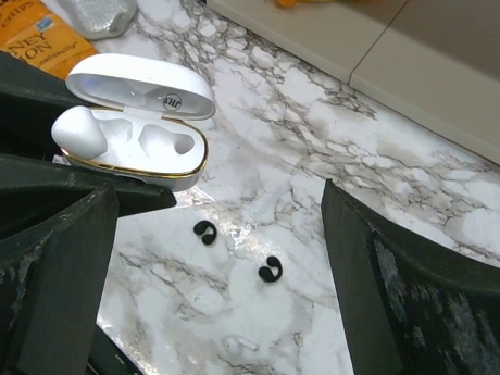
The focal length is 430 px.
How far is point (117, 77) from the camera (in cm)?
14.5
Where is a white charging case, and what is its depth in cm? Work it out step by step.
Location: (135, 135)
Opposite edges: (121, 175), (150, 59)
Apparent size = √((150 − 121)² + (175 − 59)²) = 120 px
True size ≈ 4.2 cm
Distance = focal length × true size / apparent size = 430 × 4.2 / 120 = 15.1 cm
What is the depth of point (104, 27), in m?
0.595
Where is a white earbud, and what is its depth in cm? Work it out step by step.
Location: (76, 133)
Opposite edges: (64, 112), (91, 158)
Apparent size = √((91 − 64)² + (158 − 112)²) = 53 px
True size ≈ 1.8 cm
Distance = focal length × true size / apparent size = 430 × 1.8 / 53 = 14.6 cm
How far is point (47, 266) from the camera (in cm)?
9.5
